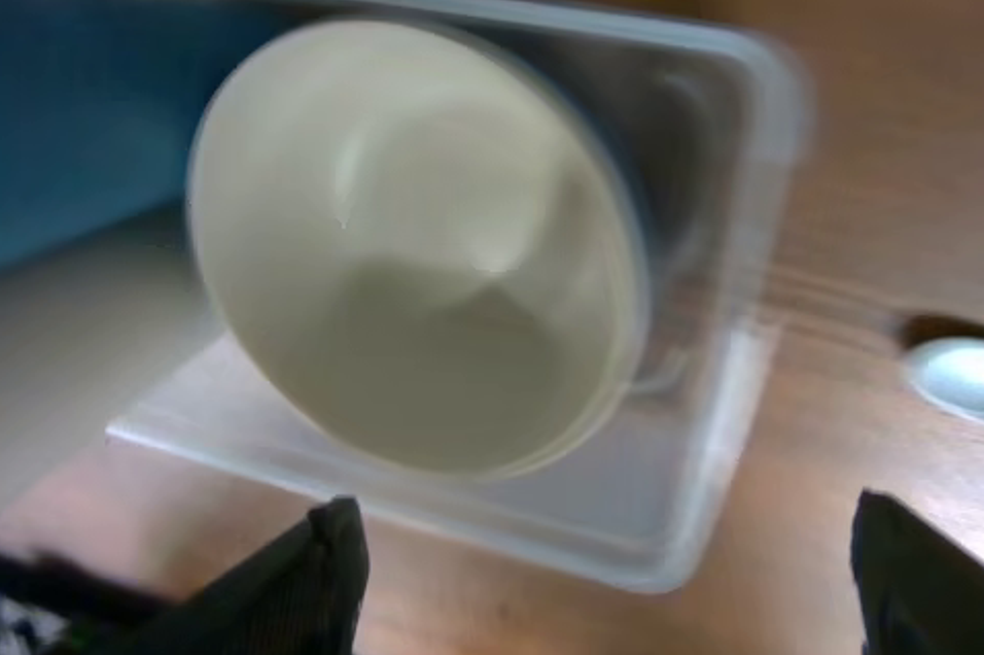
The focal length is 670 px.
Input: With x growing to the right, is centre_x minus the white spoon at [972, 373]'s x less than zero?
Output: yes
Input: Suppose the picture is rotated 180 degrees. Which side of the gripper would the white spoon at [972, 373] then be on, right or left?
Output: left
